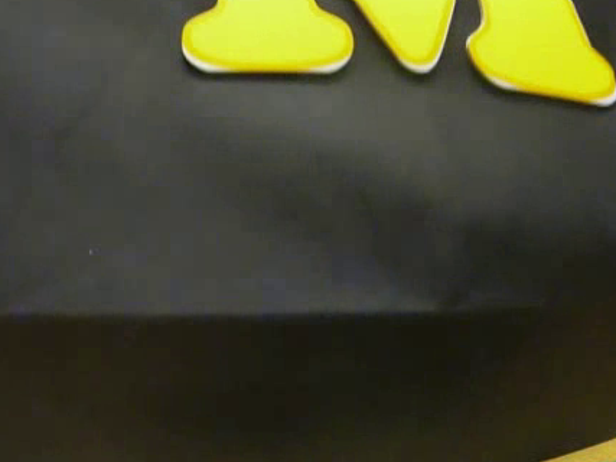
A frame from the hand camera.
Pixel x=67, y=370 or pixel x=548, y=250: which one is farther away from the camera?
pixel x=548, y=250
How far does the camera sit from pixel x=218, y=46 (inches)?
approximately 10.2 inches
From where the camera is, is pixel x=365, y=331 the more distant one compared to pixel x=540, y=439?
no
